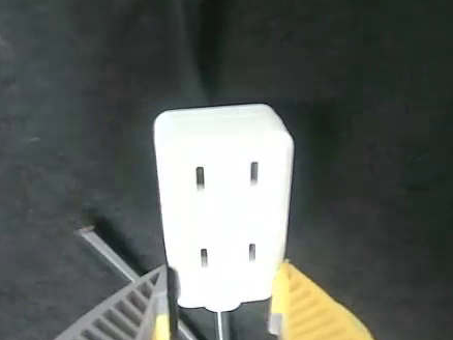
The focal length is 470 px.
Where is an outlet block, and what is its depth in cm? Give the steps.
Location: (223, 194)
Edges: (162, 213), (288, 203)
Size in pixels = sqrt((288 - 162)^2 + (213 - 203)^2) = 126 px
Physical size: about 2.8 cm
Depth = focal length * physical size / size in pixels = 470 * 2.8 / 126 = 10.4 cm
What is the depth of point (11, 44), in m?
0.112
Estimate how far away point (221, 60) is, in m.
0.113
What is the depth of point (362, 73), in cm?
11.4
